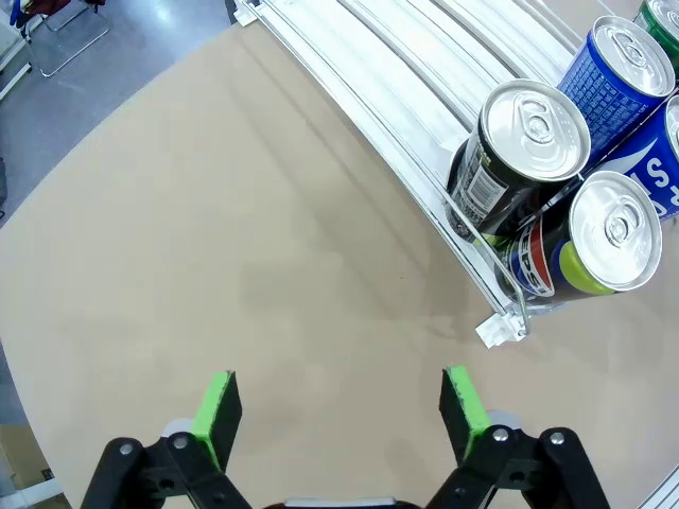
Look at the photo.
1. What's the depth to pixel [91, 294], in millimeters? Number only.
290
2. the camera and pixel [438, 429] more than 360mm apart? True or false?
false
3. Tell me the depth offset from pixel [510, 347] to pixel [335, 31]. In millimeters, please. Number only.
57
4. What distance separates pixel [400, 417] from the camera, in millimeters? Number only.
246
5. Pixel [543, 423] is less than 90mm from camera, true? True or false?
false
